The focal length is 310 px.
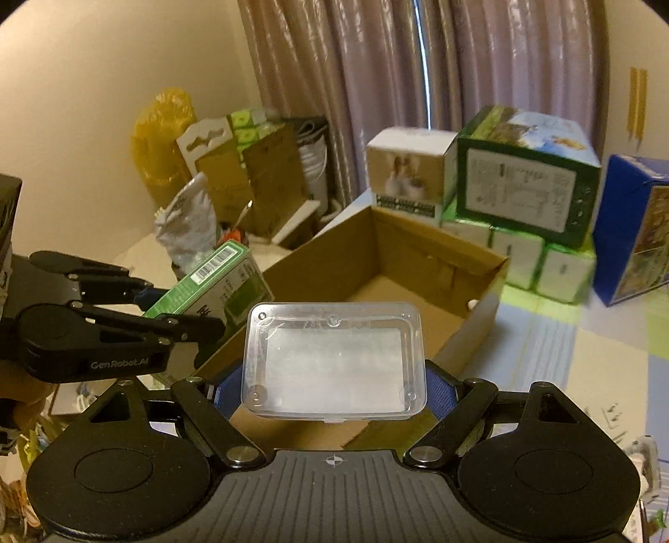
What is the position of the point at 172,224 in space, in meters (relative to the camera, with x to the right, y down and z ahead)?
(-0.593, -0.234, 1.021)

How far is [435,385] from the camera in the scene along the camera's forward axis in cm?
11.0

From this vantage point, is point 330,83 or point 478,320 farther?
point 330,83

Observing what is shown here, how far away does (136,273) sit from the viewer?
3.948 feet

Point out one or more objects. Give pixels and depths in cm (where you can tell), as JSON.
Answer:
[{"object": "clear plastic case", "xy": [335, 359]}, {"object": "green box", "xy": [209, 284], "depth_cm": 19.7}, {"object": "cardboard box", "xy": [481, 288]}]

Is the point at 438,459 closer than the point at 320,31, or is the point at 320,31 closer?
the point at 438,459

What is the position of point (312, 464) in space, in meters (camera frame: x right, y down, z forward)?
(-0.004, 0.035, 0.055)

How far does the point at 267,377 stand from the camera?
12.2cm

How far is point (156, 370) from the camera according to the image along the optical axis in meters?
0.142

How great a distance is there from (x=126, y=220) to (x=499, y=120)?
1653mm

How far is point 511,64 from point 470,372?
126.2 cm

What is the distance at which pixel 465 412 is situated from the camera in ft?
0.238

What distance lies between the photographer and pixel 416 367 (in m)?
0.118

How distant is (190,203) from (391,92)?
3.446ft

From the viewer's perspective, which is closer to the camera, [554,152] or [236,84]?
[554,152]

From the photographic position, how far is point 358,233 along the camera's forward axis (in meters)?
0.436

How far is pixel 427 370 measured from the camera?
117mm

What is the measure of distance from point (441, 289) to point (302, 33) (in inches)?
62.91
